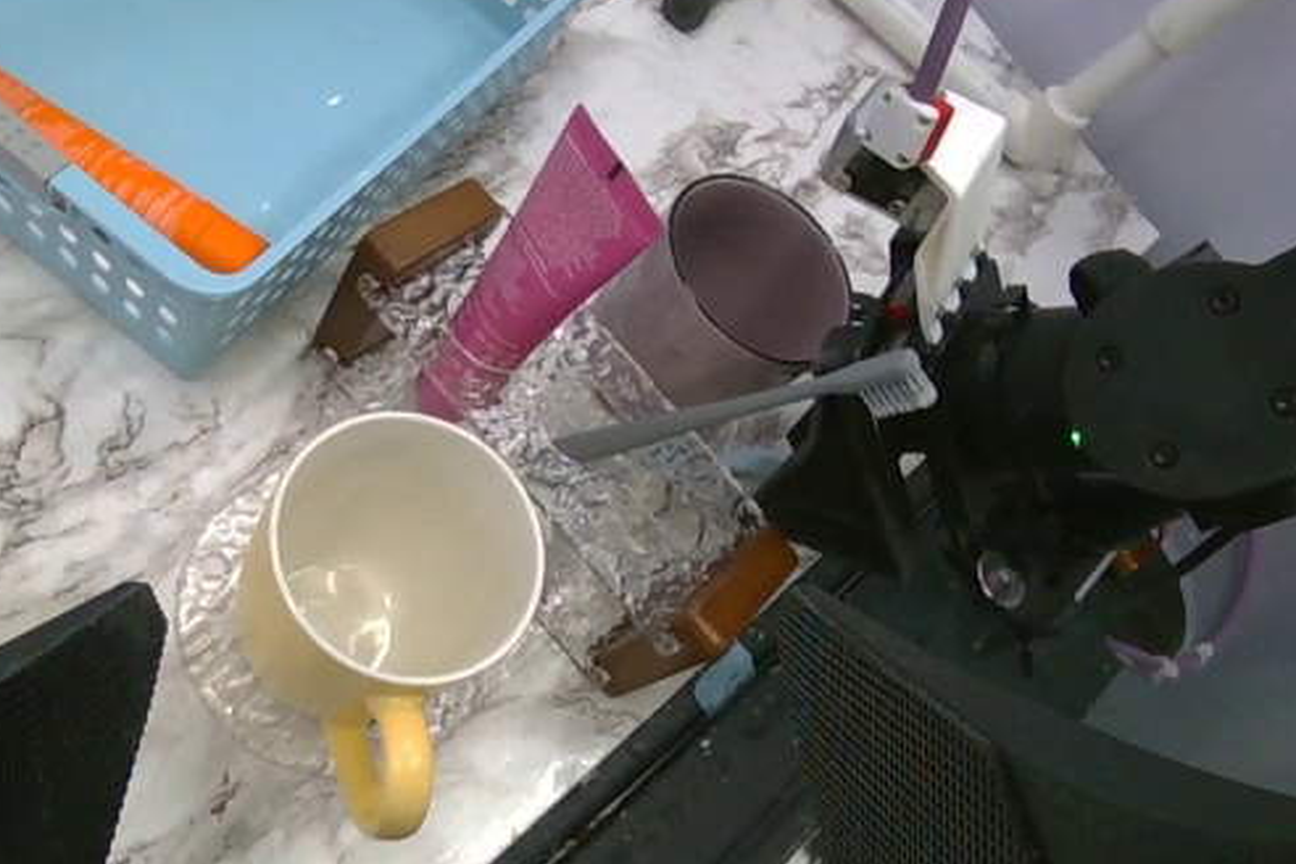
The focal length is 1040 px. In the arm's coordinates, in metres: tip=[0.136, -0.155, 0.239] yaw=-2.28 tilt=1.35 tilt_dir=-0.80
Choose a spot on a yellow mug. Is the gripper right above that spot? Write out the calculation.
Yellow mug: at (396, 559)
Going straight down, the gripper lands at: (221, 819)
Offset right in the image ≈ 0.046 m
Offset up in the image ≈ 0.088 m
Image right, in the arm's axes = (cos(yaw), sin(yaw)) = (cos(-2.28), sin(-2.28)) = (-0.651, -0.759)
Image up, in the arm's axes = (-sin(yaw), cos(yaw)) = (0.759, -0.651)
Move = offset right × image right + offset up × image up = 0.046 × (-0.651, -0.759) + 0.088 × (0.759, -0.651) = (0.037, -0.092) m
Target = tip + move = (0.136, -0.155) + (0.037, -0.092) = (0.173, -0.247) m
Length of the move = √(0.037² + (-0.092)²) = 0.099 m
Lined up (within 0.02 m)? 0.099 ≥ 0.02, so no
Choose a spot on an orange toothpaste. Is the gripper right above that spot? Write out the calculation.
Orange toothpaste: at (222, 243)
Going straight down, the gripper lands at: (221, 819)
Offset right in the image ≈ -0.031 m
Offset up in the image ≈ 0.203 m
Image right, in the arm's axes = (cos(yaw), sin(yaw)) = (cos(-2.28), sin(-2.28)) = (-0.651, -0.759)
Image up, in the arm's axes = (-sin(yaw), cos(yaw)) = (0.759, -0.651)
Move = offset right × image right + offset up × image up = -0.031 × (-0.651, -0.759) + 0.203 × (0.759, -0.651) = (0.174, -0.109) m
Target = tip + move = (0.136, -0.155) + (0.174, -0.109) = (0.310, -0.264) m
Length of the move = √(0.174² + (-0.109)²) = 0.205 m
Lined up (within 0.02 m)? 0.205 ≥ 0.02, so no
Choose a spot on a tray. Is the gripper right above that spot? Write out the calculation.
Tray: at (280, 17)
Going straight down, the gripper lands at: (221, 819)
Offset right in the image ≈ -0.021 m (as if seen from straight overhead; perspective puts the point's pixel right of the landing spot)
Offset up in the image ≈ 0.356 m
Image right, in the arm's axes = (cos(yaw), sin(yaw)) = (cos(-2.28), sin(-2.28)) = (-0.651, -0.759)
Image up, in the arm's axes = (-sin(yaw), cos(yaw)) = (0.759, -0.651)
Move = offset right × image right + offset up × image up = -0.021 × (-0.651, -0.759) + 0.356 × (0.759, -0.651) = (0.284, -0.216) m
Target = tip + move = (0.136, -0.155) + (0.284, -0.216) = (0.420, -0.371) m
Length of the move = √(0.284² + (-0.216)²) = 0.357 m
Lined up (within 0.02 m)? 0.357 ≥ 0.02, so no
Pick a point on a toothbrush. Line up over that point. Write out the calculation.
Toothbrush: at (889, 380)
Going straight down, the gripper lands at: (221, 819)
Offset right in the image ≈ 0.163 m
Offset up in the image ≈ 0.119 m
Image right, in the arm's axes = (cos(yaw), sin(yaw)) = (cos(-2.28), sin(-2.28)) = (-0.651, -0.759)
Image up, in the arm's axes = (-sin(yaw), cos(yaw)) = (0.759, -0.651)
Move = offset right × image right + offset up × image up = 0.163 × (-0.651, -0.759) + 0.119 × (0.759, -0.651) = (-0.016, -0.201) m
Target = tip + move = (0.136, -0.155) + (-0.016, -0.201) = (0.120, -0.356) m
Length of the move = √((-0.016)² + (-0.201)²) = 0.202 m
Lined up to begin with (within 0.02 m)? 0.202 ≥ 0.02, so no
